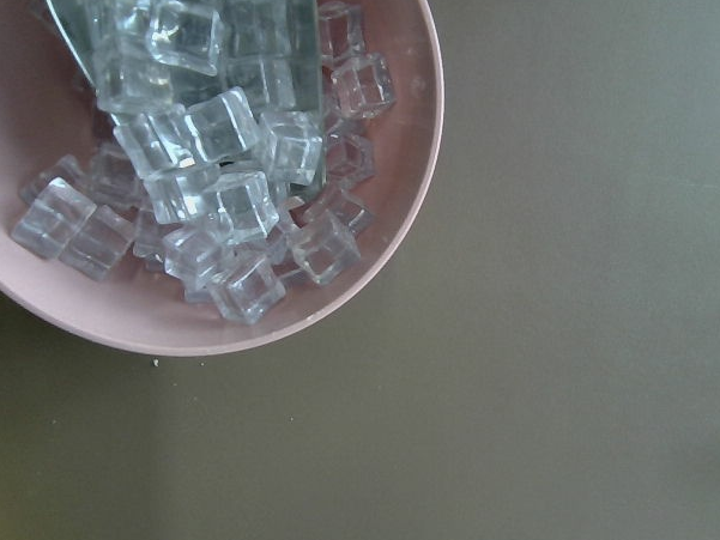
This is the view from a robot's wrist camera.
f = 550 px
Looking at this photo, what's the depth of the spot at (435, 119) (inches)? around 8.6 inches
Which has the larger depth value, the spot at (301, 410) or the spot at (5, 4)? the spot at (301, 410)
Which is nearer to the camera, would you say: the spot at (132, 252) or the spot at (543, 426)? the spot at (132, 252)
